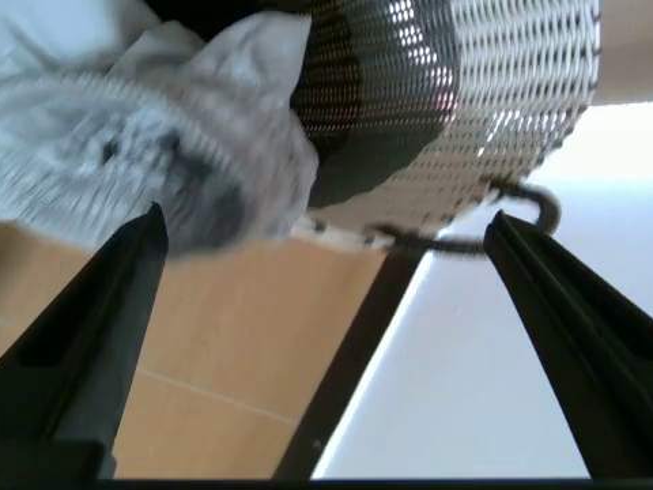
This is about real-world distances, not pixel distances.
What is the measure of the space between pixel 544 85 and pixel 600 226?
0.332 metres

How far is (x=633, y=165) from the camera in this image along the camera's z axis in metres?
0.709

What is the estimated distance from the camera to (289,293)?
0.817 m

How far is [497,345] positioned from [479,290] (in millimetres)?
103

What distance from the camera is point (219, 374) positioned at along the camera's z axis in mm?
773

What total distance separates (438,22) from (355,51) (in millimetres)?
127

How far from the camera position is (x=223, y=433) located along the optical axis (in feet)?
2.663

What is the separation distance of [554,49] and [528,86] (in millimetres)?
42

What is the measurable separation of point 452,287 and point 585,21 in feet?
1.679

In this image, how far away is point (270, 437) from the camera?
881 mm

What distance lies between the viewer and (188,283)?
69.3cm

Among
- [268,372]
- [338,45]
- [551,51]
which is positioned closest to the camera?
[551,51]

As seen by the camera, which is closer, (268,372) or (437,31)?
(437,31)

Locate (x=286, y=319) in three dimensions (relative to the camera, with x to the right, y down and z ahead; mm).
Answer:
(-75, 139, 829)

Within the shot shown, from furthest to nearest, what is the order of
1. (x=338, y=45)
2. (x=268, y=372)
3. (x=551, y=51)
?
(x=268, y=372) → (x=338, y=45) → (x=551, y=51)

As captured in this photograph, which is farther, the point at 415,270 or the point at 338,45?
the point at 415,270

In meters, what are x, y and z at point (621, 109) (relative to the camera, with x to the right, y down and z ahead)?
(0.480, -0.221, 0.747)

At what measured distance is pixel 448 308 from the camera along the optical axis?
84.8cm

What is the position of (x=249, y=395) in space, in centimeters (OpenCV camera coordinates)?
(-14.4, 28.3, 82.5)

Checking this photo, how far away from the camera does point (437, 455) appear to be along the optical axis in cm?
75.9

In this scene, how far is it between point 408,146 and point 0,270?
55.2 cm

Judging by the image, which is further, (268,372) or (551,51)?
(268,372)

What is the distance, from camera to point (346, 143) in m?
0.675
